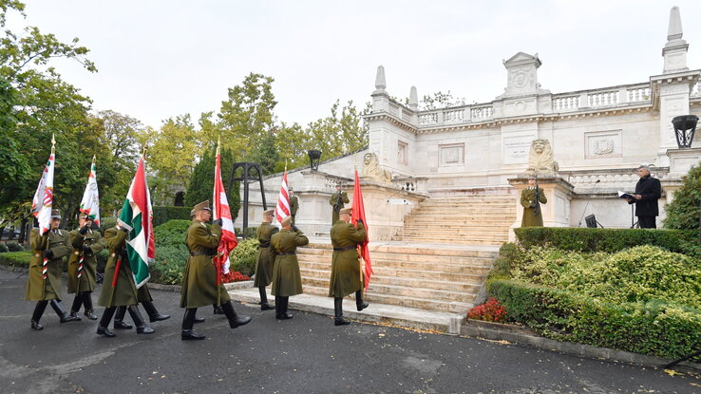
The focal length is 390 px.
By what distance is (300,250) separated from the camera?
37.9 ft

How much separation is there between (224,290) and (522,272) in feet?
18.2

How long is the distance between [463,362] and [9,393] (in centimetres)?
523

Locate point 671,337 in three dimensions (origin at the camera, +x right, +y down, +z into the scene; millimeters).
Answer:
(3999, 1753, 4844)

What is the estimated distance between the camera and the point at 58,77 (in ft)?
60.3

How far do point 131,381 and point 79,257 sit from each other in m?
4.53

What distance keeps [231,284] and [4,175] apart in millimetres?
9517

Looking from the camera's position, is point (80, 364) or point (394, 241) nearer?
point (80, 364)

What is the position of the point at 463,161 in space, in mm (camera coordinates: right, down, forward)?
(7237, -2260, 24969)

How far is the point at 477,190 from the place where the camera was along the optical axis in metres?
20.3

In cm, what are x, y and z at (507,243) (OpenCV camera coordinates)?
(348, 103, 859)

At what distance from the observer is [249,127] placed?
1609 inches

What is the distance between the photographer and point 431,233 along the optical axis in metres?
15.2

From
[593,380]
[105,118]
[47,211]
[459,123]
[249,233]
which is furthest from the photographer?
[105,118]

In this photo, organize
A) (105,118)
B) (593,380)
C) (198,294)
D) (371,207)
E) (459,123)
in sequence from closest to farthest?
(593,380) < (198,294) < (371,207) < (459,123) < (105,118)

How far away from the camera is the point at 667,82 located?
18.3 meters

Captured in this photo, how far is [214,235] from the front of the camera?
20.6 feet

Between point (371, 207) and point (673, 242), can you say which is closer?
point (673, 242)

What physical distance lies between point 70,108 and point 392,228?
16.2 metres

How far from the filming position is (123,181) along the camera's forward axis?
77.3ft

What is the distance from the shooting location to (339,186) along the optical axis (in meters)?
13.6

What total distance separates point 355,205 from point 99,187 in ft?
56.6

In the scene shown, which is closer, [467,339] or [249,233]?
[467,339]
